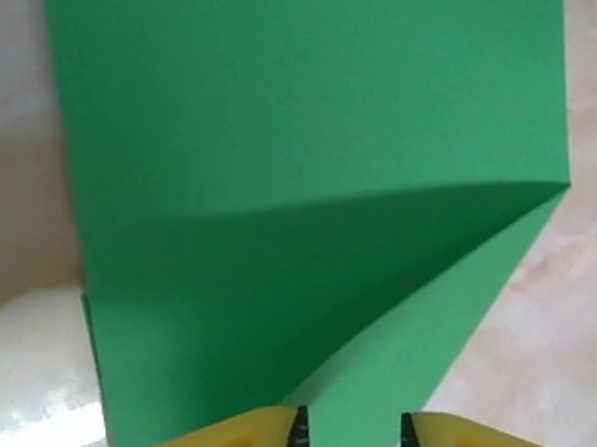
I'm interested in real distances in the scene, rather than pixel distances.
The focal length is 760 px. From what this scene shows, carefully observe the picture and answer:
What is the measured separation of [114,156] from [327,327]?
50mm

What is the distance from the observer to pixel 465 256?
0.150m

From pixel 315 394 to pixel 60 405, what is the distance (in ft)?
0.147

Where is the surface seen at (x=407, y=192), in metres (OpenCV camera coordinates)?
(0.021, -0.006, 0.141)

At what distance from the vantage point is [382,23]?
13.0 cm

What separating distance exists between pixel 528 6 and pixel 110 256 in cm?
9.2

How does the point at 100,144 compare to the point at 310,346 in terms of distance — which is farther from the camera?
the point at 310,346

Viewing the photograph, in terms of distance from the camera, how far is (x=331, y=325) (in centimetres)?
14.0

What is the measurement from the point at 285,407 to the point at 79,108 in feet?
0.176

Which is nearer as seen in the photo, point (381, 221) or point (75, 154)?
point (75, 154)

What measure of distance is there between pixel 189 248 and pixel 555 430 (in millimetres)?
104

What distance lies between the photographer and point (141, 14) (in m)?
0.113

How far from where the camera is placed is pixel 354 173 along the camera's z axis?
0.135m

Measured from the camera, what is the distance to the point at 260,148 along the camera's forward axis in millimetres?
126

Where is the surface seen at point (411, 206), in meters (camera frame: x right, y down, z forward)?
(0.021, -0.003, 0.142)

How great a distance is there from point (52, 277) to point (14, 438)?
0.026m

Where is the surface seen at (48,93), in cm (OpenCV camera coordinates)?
(-3.6, -1.9, 11.0)

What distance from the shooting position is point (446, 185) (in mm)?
144

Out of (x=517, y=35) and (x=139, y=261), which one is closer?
(x=139, y=261)

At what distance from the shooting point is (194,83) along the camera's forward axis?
0.119 m

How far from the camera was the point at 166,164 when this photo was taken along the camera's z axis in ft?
0.393
